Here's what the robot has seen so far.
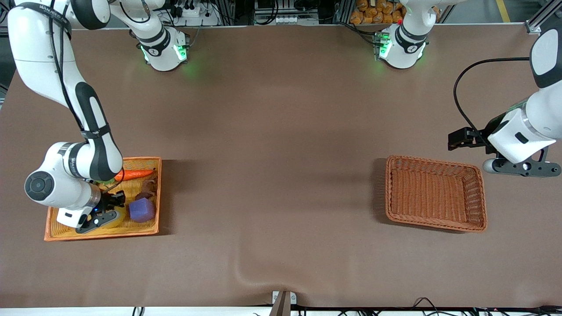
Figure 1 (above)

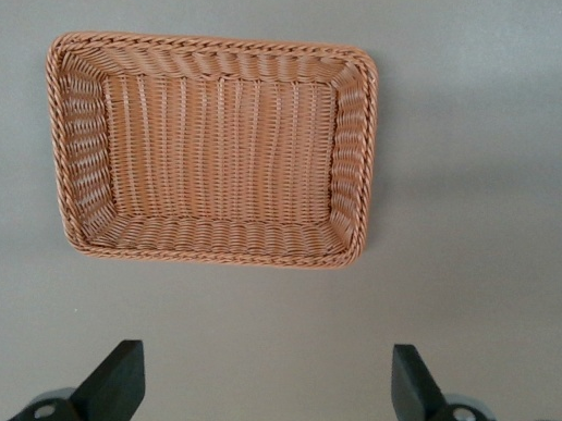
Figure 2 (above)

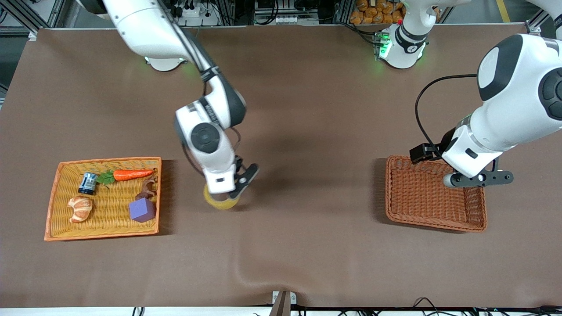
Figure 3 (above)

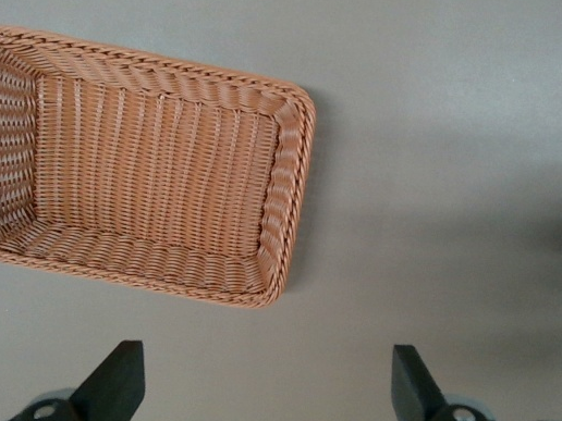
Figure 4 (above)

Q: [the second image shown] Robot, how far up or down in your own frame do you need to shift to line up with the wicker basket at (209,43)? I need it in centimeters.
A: Up by 20.8 cm.
